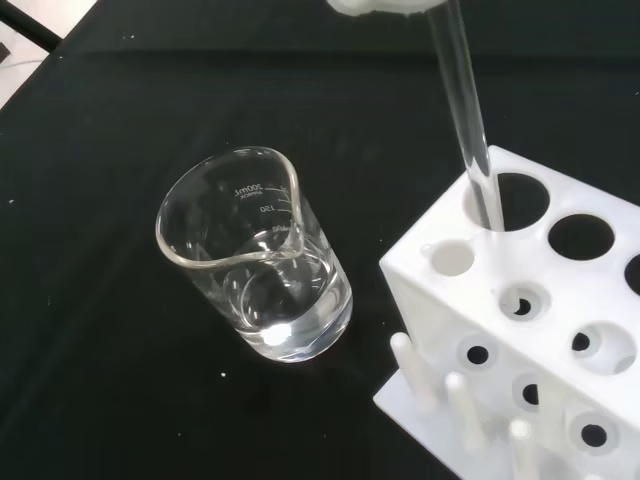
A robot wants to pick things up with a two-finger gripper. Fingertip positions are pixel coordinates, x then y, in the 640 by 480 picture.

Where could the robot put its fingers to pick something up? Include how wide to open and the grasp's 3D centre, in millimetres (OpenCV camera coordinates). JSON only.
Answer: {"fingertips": [[171, 294], [328, 189]], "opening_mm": 89, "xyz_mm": [-34, 0, 290]}

